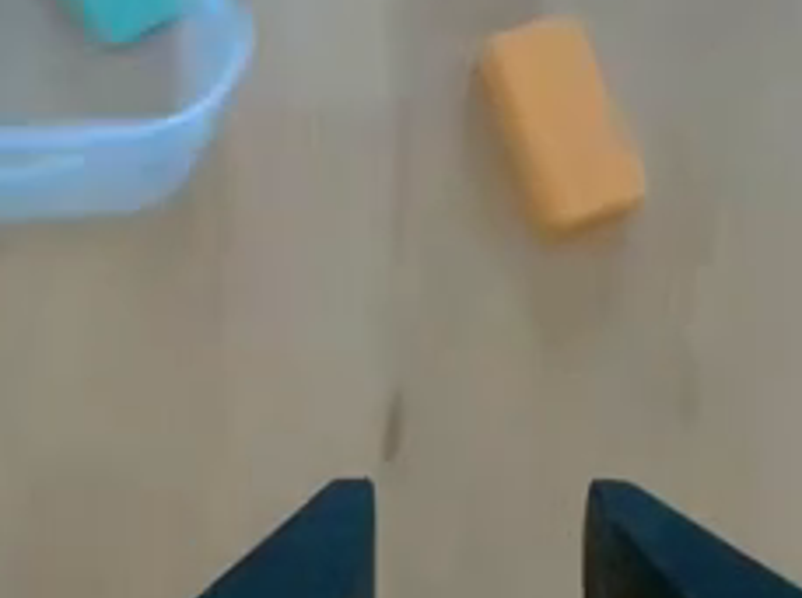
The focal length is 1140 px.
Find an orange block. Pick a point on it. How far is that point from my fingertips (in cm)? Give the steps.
Where the fingertips would meet: at (480, 547), depth ≈ 11.0 cm
Orange block: at (562, 127), depth ≈ 34.0 cm
Forward = object depth - fingertip depth = 34.0 - 11.0 = 23.0 cm
Right of the fingertips ≈ 4.6 cm
Down from the fingertips ≈ -8.6 cm
Total distance = sqrt(forward^2 + right^2 + down^2) = sqrt(23.0^2 + 4.6^2 + (-8.6)^2) = 25.0 cm
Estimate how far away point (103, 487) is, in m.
0.306
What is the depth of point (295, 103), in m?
0.339
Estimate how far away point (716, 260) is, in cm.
35.5
